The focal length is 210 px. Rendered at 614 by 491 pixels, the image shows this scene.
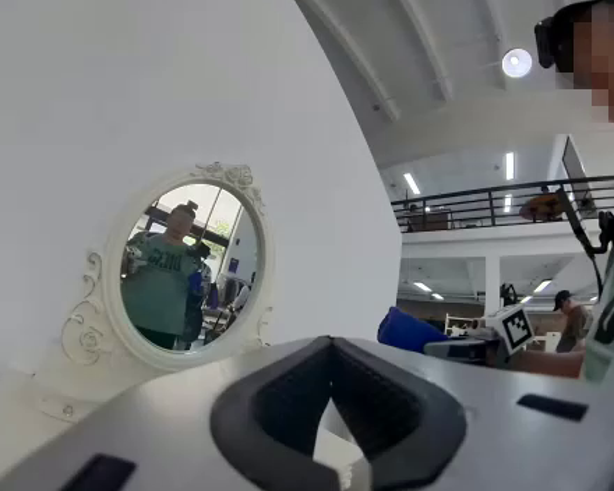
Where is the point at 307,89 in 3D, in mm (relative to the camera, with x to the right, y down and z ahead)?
(-15, -921, 1070)

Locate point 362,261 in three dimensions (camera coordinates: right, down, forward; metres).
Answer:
(0.372, 0.112, 1.392)

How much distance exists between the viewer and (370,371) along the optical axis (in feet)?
0.252

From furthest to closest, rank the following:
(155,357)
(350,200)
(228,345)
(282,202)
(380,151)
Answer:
(380,151)
(350,200)
(282,202)
(228,345)
(155,357)

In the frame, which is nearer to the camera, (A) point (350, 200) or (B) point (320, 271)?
(B) point (320, 271)

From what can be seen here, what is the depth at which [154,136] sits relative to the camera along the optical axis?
0.542m

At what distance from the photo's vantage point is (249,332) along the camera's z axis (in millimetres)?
741

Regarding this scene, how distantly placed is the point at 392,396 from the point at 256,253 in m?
0.810

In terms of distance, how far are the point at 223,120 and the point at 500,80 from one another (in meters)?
5.905

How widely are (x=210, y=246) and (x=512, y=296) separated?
13.188 feet

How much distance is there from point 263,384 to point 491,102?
6.591 m

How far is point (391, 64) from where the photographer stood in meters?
3.531

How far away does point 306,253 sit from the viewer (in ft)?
3.268

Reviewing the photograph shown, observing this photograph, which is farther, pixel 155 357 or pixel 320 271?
pixel 320 271

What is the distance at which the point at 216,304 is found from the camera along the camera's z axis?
71.3cm

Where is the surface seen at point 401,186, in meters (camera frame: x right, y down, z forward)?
(2.727, -1.730, 5.599)

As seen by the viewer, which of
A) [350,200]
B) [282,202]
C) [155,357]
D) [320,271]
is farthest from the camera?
[350,200]

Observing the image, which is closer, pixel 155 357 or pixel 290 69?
pixel 155 357

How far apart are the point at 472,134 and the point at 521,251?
3223 millimetres

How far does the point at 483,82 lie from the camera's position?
2.970 meters

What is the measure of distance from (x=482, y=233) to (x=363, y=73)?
4310mm

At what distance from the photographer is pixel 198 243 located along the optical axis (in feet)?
2.250

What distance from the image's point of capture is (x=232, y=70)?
0.720 m
